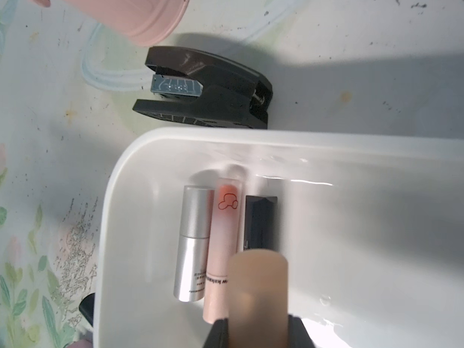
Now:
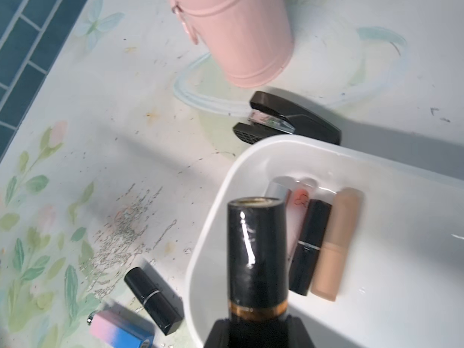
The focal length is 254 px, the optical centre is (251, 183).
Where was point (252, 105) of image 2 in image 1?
[154, 70]
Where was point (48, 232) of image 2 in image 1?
[20, 265]
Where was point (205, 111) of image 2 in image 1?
[117, 92]
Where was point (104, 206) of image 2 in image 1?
[55, 229]
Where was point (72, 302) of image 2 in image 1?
[54, 333]
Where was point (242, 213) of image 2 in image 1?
moved
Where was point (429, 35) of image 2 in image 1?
out of view
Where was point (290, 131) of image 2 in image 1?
[197, 94]
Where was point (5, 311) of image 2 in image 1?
[10, 345]
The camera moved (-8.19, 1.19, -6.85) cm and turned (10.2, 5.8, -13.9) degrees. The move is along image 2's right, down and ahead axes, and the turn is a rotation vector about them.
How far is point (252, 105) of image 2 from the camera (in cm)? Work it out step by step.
In image 1: (154, 70)
Lens distortion: small, but non-square pixels can throw off triangulation
Estimated depth ≈ 27.4 cm
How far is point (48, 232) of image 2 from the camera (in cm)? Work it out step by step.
In image 1: (20, 265)
Lens distortion: small, but non-square pixels can throw off triangulation
Estimated depth ≈ 36.6 cm
